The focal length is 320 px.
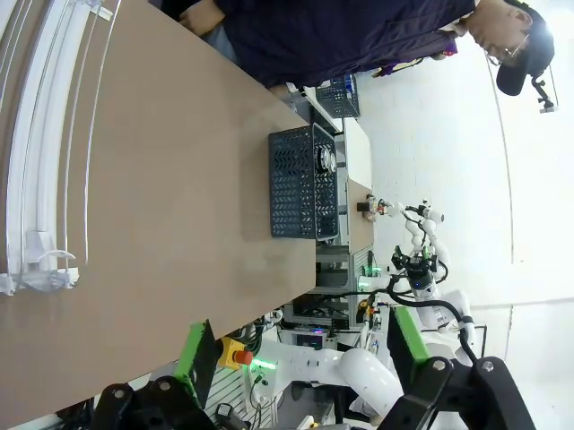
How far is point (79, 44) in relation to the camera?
30.5 cm

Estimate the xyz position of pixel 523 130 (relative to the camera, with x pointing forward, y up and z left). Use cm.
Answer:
(378.9, 150.0, -340.1)

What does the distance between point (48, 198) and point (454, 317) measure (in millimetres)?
1130

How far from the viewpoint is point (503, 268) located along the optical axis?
3874mm

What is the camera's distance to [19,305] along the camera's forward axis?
0.255m

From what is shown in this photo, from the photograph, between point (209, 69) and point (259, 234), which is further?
point (259, 234)

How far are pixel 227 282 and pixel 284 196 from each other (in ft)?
0.908

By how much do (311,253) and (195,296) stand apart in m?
0.634

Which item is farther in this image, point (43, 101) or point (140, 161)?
point (140, 161)

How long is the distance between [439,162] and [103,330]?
187.83 inches

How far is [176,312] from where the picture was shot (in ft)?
1.657

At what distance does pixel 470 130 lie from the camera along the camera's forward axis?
13.598ft

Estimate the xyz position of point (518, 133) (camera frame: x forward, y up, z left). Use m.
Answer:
(3.820, 1.455, -3.323)

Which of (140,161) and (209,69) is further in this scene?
(209,69)

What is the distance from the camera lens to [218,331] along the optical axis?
61.1 centimetres

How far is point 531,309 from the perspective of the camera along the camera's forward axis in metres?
3.646

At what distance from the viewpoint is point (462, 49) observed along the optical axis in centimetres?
416.1
